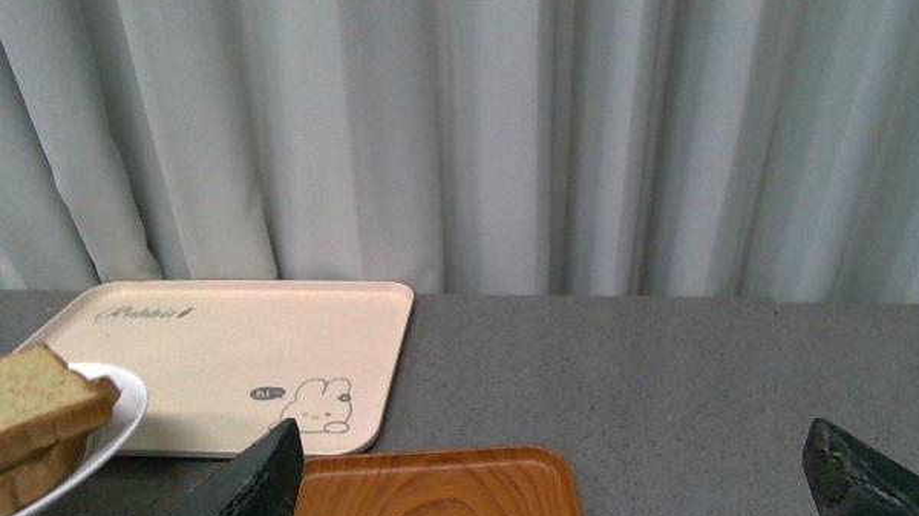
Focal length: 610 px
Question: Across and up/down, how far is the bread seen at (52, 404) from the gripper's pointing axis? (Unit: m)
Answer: left by 0.269, down by 0.166

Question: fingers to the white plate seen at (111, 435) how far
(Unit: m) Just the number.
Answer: 0.384

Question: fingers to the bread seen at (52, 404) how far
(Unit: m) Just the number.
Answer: 0.374

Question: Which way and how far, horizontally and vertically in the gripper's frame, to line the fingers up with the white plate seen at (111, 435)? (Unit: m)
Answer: left by 0.250, down by 0.200

